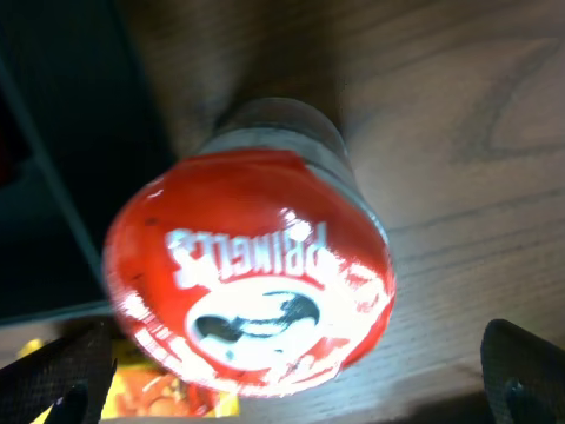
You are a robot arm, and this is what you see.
I want to know how far the red can at column 250, row 275 is from the camera. [meters] A rough figure will do. Number only. 0.08
Would the jaws have to travel up or down in the wrist-cam image to be aimed directly at the red can at column 250, row 275? up
Measure the sideways offset of the red can at column 250, row 275 from the jaws. [meters] A rough figure will do. 0.01 to the left
